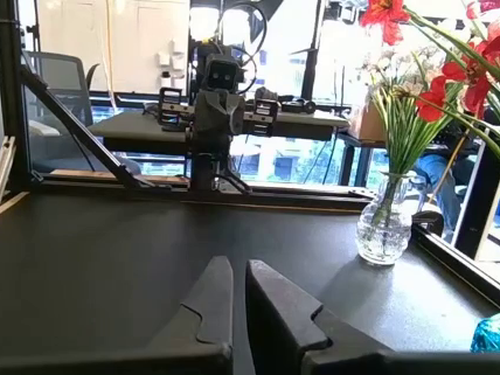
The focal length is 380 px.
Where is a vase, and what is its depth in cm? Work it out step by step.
Pixel: (383, 228)
Endpoints: (380, 264), (389, 173)
Size in pixels = sqrt((389 - 380)^2 + (264 - 173)^2) = 91 px
Real size ≈ 13.2 cm
Distance = focal length * real size / size in pixels = 380 * 13.2 / 91 = 55.1 cm
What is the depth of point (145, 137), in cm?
111.8
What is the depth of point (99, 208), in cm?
69.0
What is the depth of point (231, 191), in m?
0.792
